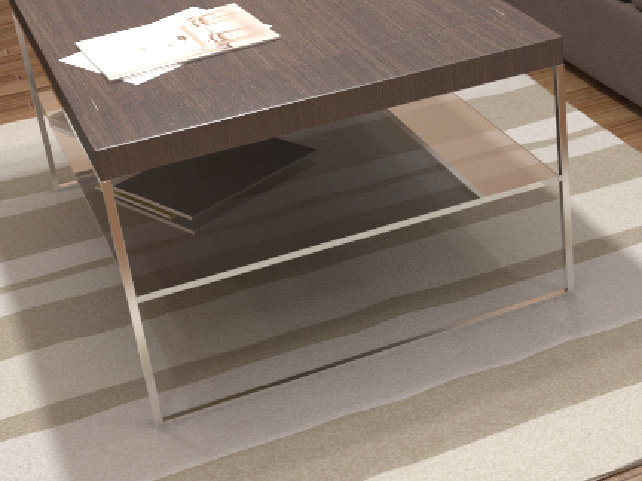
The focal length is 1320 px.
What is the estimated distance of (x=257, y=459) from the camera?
2297 millimetres

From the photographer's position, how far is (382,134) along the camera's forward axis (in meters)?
2.77

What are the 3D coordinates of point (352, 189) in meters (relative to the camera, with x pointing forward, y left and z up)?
(2.56, -0.06, 0.10)

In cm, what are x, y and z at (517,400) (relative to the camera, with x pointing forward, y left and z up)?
(234, -35, -28)

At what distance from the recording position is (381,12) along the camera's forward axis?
2.58m

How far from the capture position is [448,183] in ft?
8.32

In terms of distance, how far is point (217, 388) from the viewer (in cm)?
250

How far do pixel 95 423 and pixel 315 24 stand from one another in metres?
0.85

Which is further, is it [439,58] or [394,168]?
[394,168]

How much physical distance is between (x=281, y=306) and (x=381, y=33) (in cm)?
61

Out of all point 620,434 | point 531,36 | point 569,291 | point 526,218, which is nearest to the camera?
point 620,434

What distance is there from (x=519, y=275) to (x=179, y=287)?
0.76 m

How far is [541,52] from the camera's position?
235cm

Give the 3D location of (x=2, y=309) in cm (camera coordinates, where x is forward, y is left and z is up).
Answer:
(286, 67, -14)

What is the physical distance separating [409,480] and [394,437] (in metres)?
0.12

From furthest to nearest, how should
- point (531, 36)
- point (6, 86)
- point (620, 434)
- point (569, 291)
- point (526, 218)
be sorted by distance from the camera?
point (6, 86) > point (526, 218) > point (569, 291) > point (531, 36) > point (620, 434)

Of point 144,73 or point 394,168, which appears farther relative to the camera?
point 394,168

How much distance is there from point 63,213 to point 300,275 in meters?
0.72

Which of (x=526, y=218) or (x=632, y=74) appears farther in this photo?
(x=632, y=74)

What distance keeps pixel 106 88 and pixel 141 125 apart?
0.21 m

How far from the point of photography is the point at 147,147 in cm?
218

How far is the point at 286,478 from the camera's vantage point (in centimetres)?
224

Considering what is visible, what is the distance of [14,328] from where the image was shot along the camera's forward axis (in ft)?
9.14
